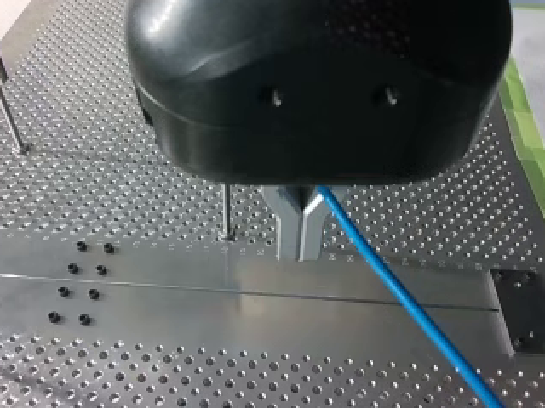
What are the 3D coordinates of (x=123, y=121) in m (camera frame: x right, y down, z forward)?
(-0.208, -0.115, 0.723)

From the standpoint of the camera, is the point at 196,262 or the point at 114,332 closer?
the point at 114,332

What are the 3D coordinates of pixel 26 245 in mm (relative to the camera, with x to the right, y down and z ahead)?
(-272, 46, 566)

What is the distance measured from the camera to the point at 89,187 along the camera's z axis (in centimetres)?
63.1

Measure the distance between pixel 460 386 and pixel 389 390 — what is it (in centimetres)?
6.7

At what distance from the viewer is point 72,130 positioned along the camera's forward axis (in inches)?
27.72

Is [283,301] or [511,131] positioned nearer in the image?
[283,301]

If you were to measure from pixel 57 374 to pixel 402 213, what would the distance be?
41.3cm

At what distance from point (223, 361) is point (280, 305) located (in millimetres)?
83

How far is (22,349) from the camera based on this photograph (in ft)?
1.580

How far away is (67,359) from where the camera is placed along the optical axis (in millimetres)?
476

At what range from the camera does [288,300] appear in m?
0.532

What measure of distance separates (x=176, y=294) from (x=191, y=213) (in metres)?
0.115

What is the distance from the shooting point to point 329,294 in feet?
1.770

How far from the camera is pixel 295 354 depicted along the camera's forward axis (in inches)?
19.33

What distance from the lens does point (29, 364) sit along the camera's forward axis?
1.542 feet

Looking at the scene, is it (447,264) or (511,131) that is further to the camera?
(511,131)
